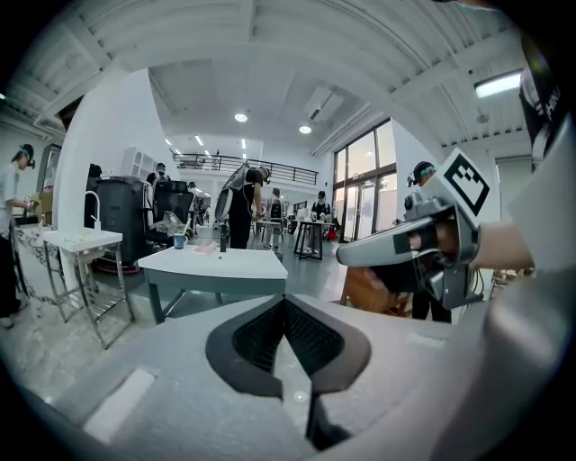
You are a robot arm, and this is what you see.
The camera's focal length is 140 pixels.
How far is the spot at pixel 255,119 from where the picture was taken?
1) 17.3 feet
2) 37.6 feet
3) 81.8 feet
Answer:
1
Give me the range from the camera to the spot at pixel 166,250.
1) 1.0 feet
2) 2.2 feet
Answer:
2
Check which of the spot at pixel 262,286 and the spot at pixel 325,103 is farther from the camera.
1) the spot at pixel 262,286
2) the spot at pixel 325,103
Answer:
2
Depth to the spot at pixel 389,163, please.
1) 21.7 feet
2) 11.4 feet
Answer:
2
